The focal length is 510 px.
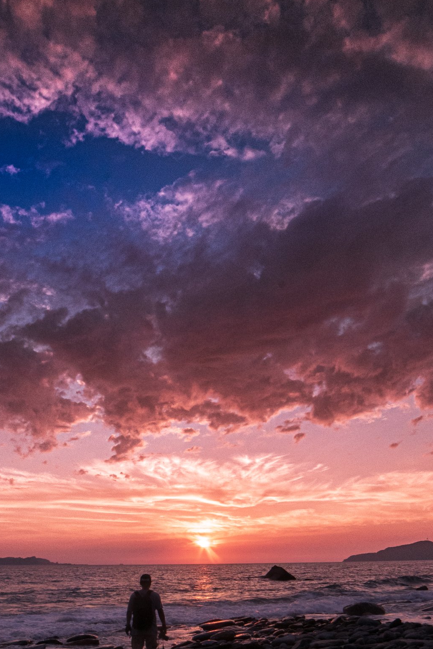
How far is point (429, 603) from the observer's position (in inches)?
1199

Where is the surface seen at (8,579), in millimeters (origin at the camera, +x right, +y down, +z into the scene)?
(-31199, 38613, 74472)

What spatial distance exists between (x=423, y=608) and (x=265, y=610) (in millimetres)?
9096

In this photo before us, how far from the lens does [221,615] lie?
28.8 meters

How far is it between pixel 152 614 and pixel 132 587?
55047mm

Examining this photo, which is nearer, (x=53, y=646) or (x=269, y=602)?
(x=53, y=646)

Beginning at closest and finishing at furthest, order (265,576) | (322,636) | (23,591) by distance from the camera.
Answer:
(322,636) < (23,591) < (265,576)

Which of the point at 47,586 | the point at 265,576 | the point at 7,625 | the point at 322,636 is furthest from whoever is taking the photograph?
the point at 265,576

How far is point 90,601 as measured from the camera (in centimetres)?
3789

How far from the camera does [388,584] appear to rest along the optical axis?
49531mm

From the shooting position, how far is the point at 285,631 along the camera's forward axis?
20.0m

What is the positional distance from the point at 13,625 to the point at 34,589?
33.0 meters

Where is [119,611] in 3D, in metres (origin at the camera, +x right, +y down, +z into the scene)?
(-6.17, 18.36, 31.55)

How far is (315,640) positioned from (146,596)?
6488mm

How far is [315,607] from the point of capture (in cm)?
3188

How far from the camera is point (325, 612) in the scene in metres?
29.6

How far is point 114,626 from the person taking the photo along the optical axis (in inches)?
995

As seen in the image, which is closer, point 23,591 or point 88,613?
point 88,613

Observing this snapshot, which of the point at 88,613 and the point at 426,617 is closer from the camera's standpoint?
the point at 426,617

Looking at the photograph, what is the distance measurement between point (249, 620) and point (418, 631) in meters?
11.0

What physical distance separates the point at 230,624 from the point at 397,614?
8.66 metres

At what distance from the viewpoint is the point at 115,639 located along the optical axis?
21.4 m

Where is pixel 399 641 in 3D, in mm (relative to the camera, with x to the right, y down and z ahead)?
(5268, 9216, 14413)
